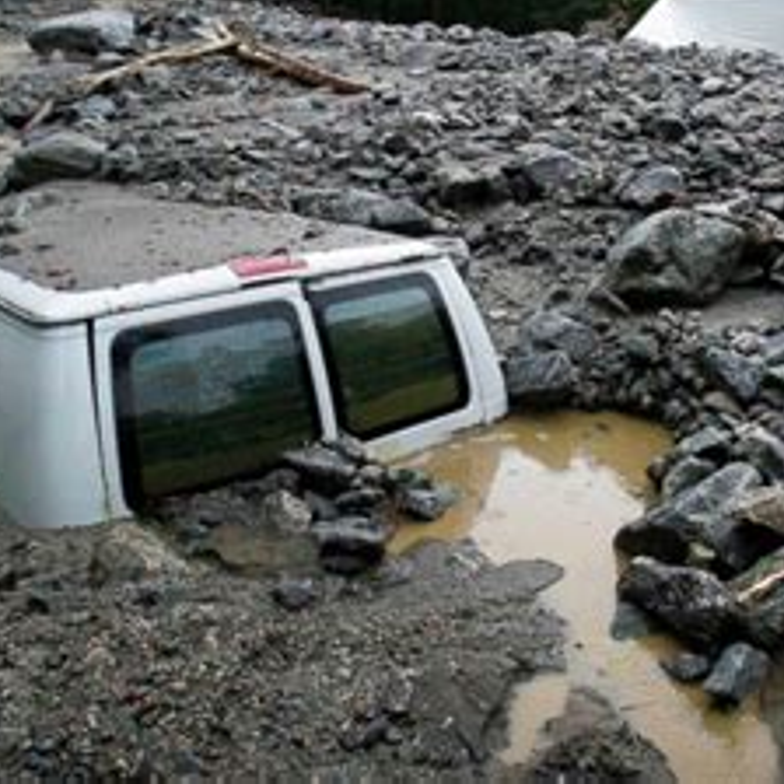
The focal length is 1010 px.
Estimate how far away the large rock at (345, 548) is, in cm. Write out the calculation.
Opposite edges: (312, 540), (388, 540)
Real size ~ 25.8 cm
Size in the image = 388 - 312 = 76 px
Distance from the camera = focal length * real size / size in the image = 1010 * 25.8 / 76 = 342.9 cm
